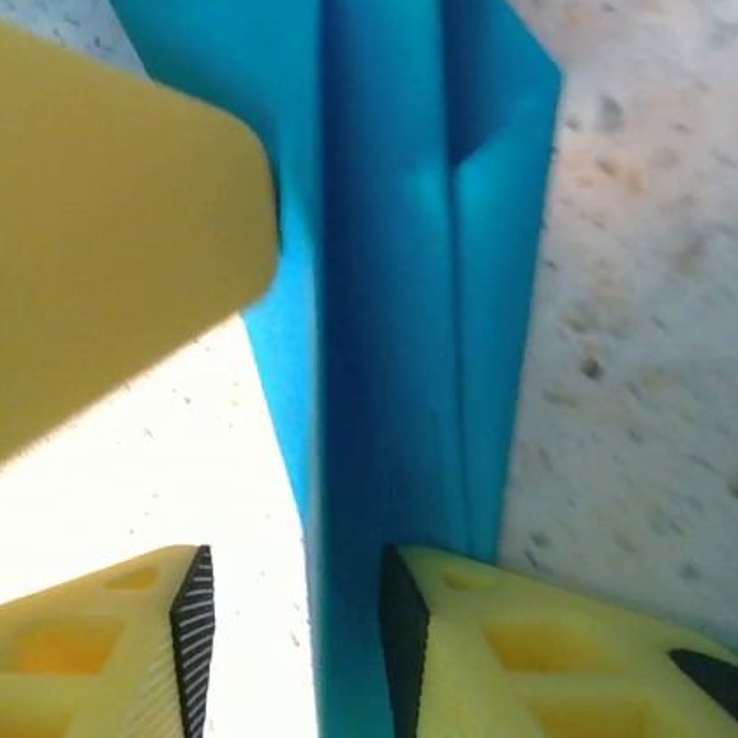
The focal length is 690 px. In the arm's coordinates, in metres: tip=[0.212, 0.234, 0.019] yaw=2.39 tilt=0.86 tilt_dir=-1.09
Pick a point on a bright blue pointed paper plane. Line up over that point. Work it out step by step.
Bright blue pointed paper plane: pixel (330, 16)
Spot straight below the gripper: (334, 559)
Offset right in the image ≈ 0.000 m
Offset up in the image ≈ 0.072 m
Image right, in the arm's axes = (cos(yaw), sin(yaw)) = (cos(2.39), sin(2.39)) = (-0.731, 0.683)
Image up, in the arm's axes = (-sin(yaw), cos(yaw)) = (-0.683, -0.731)
Move = offset right * image right + offset up * image up = 0.000 * (-0.731, 0.683) + 0.072 * (-0.683, -0.731) = (-0.049, -0.053) m
New position = tip + move = (0.212, 0.234) + (-0.049, -0.053) = (0.163, 0.181) m
Distance to move = sqrt((-0.049)^2 + (-0.053)^2) = 0.072 m
Lined up to begin with (within 0.02 m)? 0.072 >= 0.02, so no
